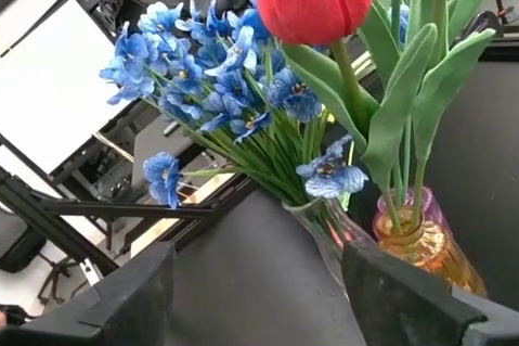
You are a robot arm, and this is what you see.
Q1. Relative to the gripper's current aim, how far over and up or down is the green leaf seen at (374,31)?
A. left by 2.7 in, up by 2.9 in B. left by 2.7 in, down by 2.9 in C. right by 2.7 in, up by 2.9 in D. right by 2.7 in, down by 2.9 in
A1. C

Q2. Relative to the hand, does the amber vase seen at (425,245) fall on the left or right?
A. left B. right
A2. B

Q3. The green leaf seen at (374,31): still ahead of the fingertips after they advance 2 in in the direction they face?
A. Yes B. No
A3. A

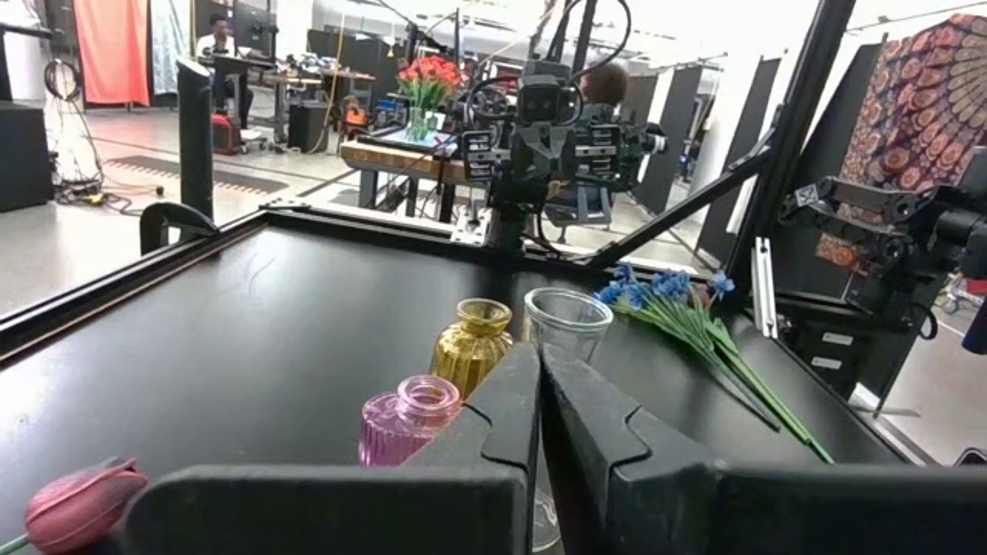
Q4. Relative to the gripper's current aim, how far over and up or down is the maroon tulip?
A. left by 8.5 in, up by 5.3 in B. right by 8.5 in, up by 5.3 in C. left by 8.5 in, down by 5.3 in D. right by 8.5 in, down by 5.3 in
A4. C

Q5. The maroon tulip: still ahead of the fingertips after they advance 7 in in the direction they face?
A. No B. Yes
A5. A

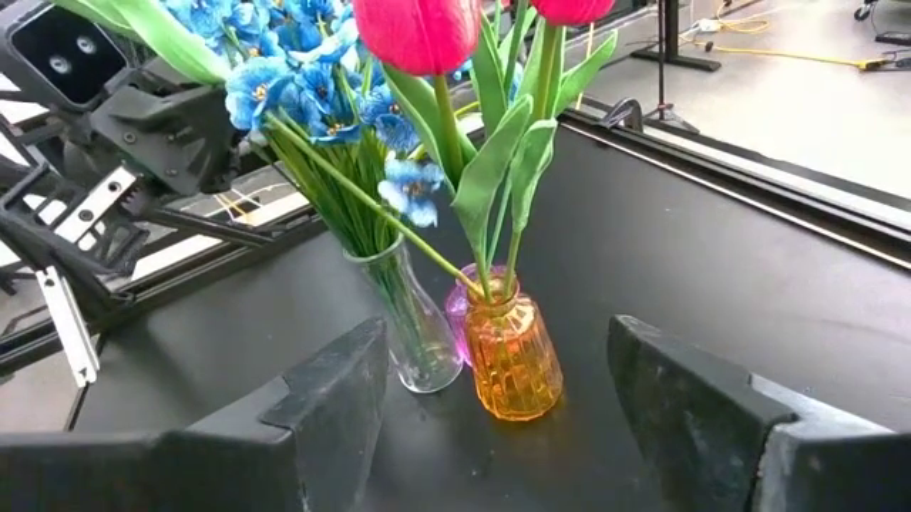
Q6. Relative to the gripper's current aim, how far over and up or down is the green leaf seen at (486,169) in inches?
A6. left by 0.0 in, up by 0.7 in

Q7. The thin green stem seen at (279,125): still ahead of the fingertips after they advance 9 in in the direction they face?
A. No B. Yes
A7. A

